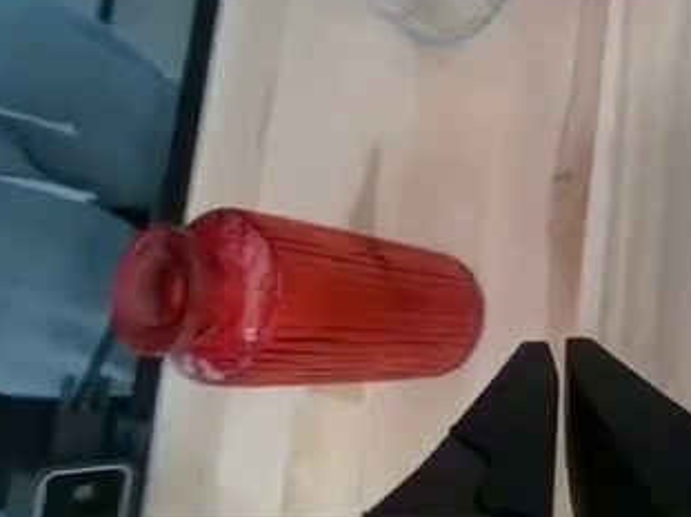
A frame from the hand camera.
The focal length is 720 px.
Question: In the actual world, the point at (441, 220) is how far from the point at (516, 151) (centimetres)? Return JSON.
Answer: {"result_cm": 4.4}

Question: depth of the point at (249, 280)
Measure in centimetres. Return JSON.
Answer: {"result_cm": 20.7}

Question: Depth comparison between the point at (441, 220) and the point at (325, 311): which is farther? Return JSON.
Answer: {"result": "point at (441, 220)"}

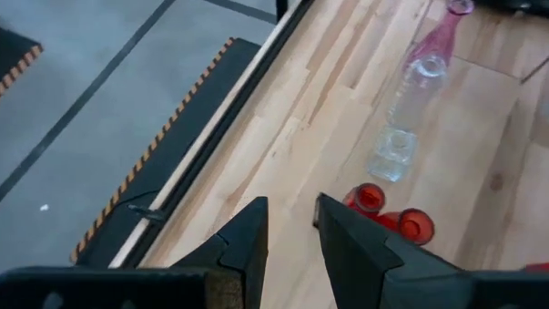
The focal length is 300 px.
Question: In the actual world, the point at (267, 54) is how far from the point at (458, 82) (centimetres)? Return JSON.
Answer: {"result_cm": 37.5}

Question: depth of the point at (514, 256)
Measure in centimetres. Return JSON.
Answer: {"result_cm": 45.3}

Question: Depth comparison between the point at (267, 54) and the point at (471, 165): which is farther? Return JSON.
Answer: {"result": "point at (267, 54)"}

